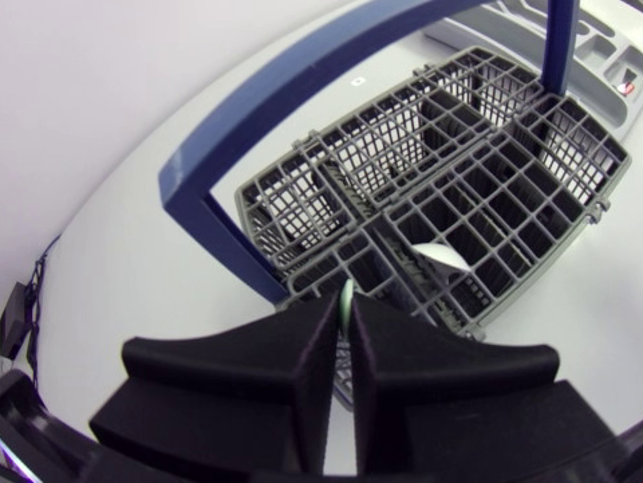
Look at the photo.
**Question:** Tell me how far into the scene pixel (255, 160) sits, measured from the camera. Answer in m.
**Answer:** The depth is 0.369 m.

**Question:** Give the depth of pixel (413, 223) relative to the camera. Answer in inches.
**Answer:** Approximately 5.8 in.

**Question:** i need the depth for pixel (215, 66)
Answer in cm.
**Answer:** Estimated at 49.9 cm.

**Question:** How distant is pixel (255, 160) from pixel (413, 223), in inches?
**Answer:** Around 10.8 in.

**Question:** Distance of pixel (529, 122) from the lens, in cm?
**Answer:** 14.3 cm or so.

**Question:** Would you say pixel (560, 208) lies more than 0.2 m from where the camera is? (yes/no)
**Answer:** no

